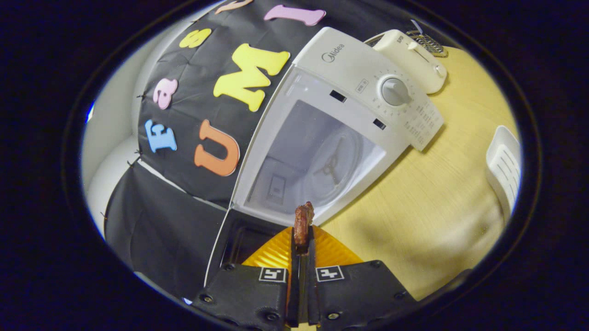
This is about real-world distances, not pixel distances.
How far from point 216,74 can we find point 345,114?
70.3cm

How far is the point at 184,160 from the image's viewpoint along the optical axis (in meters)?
0.762

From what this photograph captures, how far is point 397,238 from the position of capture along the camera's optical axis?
167mm

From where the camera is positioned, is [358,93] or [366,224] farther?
[366,224]

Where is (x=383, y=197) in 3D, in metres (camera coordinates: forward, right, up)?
(0.241, 0.167, -0.063)

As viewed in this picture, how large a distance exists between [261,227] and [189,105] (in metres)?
0.790

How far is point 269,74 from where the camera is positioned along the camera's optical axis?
1.687ft

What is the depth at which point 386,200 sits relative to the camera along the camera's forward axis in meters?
0.231

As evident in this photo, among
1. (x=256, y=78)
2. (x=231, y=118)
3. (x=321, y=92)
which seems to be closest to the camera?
(x=321, y=92)

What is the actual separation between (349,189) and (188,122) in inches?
34.38

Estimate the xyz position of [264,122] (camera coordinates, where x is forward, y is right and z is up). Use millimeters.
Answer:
(195, -44, 73)

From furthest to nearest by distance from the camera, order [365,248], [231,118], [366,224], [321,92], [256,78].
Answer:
[231,118], [256,78], [366,224], [365,248], [321,92]

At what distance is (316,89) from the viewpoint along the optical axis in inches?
6.40

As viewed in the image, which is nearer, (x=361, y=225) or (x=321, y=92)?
(x=321, y=92)

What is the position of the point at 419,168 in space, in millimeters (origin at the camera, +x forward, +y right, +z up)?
(184, 209, -1)

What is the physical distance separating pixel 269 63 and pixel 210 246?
1243 millimetres

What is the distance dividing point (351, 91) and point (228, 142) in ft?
2.307

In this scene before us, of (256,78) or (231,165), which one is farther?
(231,165)

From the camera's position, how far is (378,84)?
12.2 centimetres

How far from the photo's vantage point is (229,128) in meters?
0.663

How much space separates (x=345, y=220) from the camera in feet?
1.031

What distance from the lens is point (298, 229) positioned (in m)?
0.115

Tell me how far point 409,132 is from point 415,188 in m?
0.104
